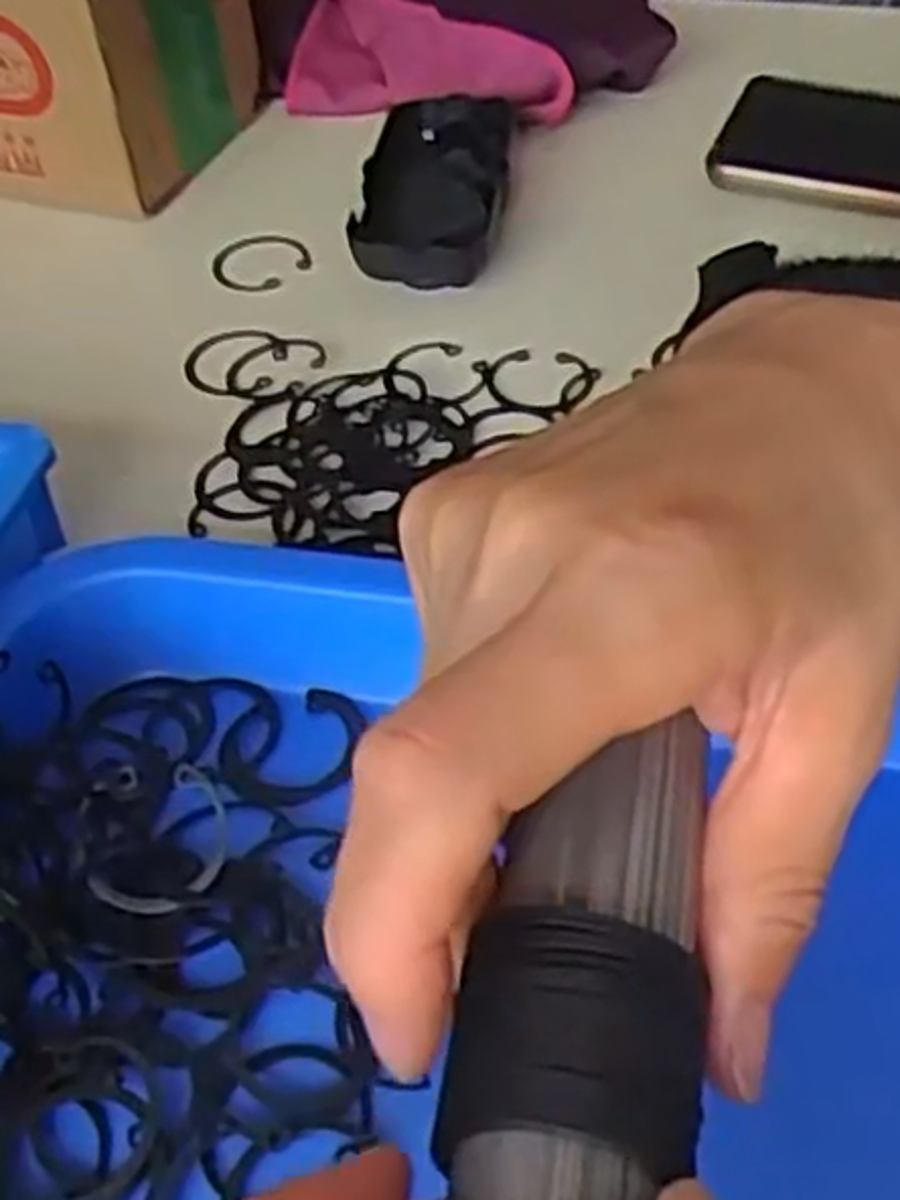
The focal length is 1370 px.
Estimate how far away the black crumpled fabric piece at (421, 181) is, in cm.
54.3
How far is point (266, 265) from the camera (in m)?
0.537
